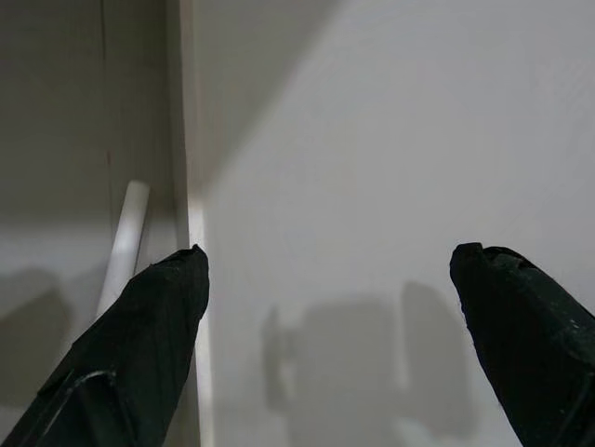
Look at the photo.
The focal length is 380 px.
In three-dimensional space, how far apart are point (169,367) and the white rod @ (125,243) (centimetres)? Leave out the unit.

48.1

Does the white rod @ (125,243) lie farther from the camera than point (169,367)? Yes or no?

yes

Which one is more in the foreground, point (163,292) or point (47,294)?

point (163,292)

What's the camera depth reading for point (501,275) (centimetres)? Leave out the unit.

8.0

